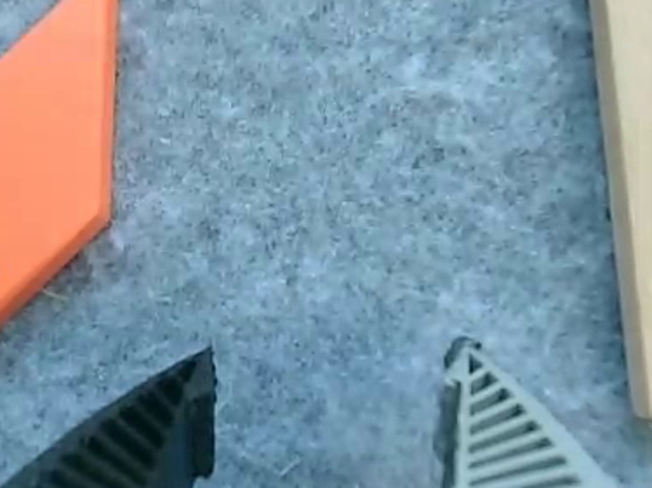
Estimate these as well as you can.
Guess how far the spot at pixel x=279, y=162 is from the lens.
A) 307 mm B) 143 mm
B
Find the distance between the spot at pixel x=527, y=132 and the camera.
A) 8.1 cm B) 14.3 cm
B
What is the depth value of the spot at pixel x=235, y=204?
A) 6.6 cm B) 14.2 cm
B
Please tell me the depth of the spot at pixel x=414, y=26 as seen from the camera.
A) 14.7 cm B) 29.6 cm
A
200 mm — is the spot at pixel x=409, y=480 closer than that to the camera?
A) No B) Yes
B
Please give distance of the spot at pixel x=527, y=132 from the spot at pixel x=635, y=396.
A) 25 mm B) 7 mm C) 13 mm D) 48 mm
D
